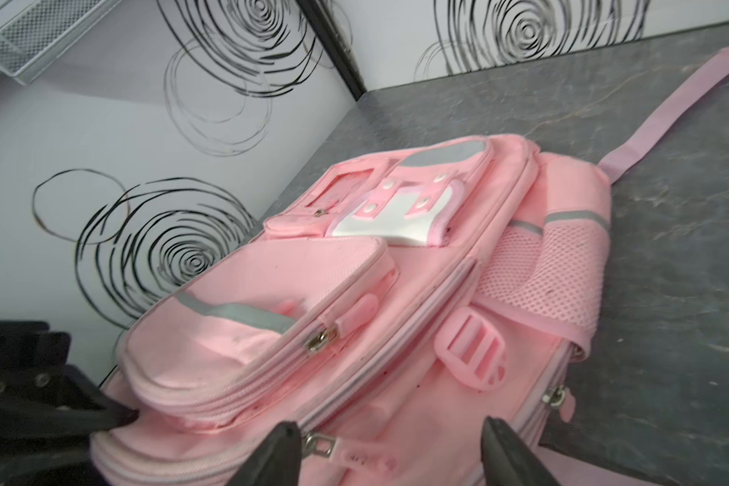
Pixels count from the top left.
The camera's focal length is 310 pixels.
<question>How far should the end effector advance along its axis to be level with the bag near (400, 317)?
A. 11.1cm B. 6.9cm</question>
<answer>B.</answer>
